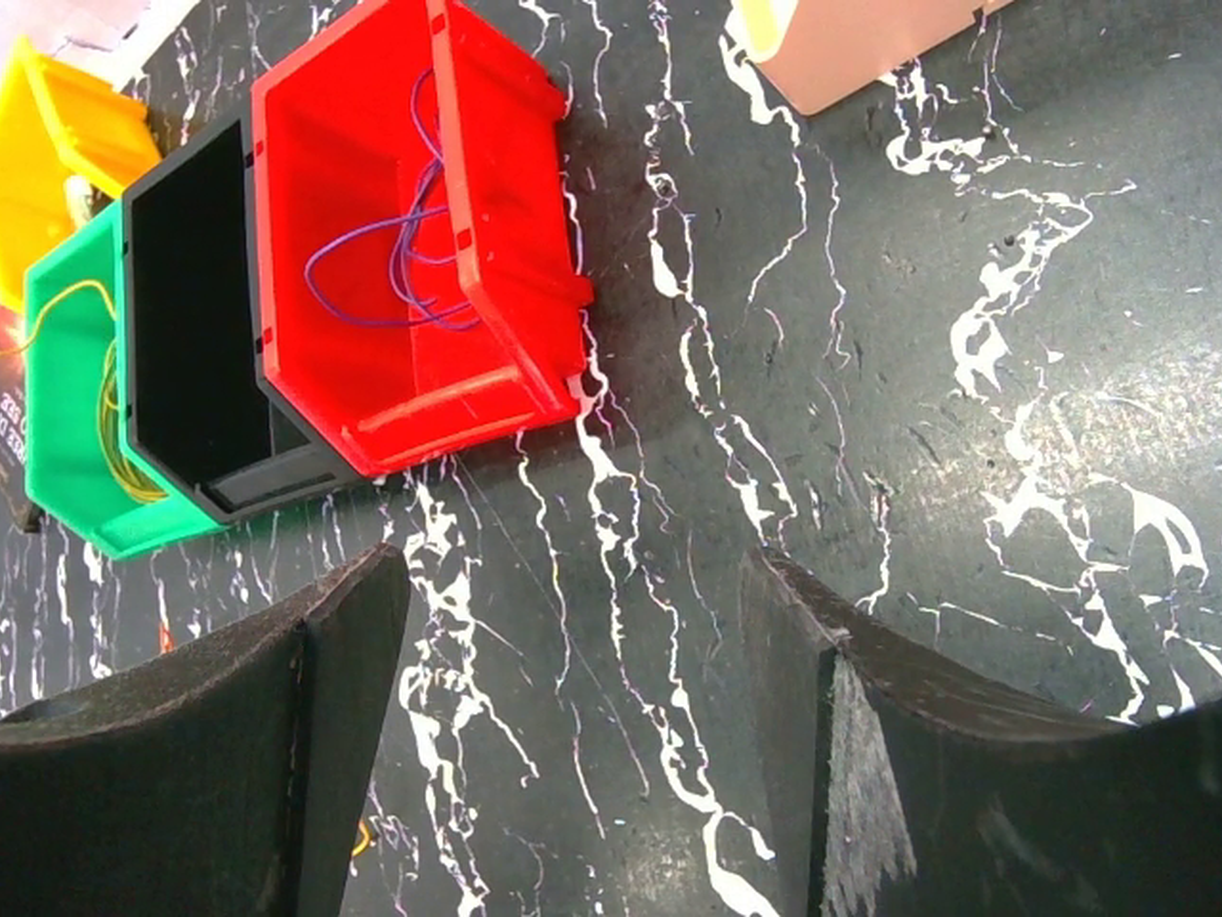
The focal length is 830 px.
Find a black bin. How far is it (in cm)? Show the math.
Pixel: (230, 444)
Edge pixels: (156, 168), (261, 511)
Span in the image = √((261 - 156)² + (511 - 168)²) = 359 px
Real span ≈ 18.3 cm
Depth = focal length × real span / span in the image = 830 × 18.3 / 359 = 42.3 cm
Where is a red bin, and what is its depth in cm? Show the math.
Pixel: (459, 390)
Edge pixels: (259, 242), (568, 230)
Span in the image = √((568 - 259)² + (242 - 230)²) = 309 px
Real span ≈ 13.3 cm
Depth = focal length × real span / span in the image = 830 × 13.3 / 309 = 35.7 cm
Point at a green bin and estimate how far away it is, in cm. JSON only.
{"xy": [128, 526], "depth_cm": 47.8}
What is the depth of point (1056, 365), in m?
0.25
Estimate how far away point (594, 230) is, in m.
0.35
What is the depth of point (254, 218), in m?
0.36
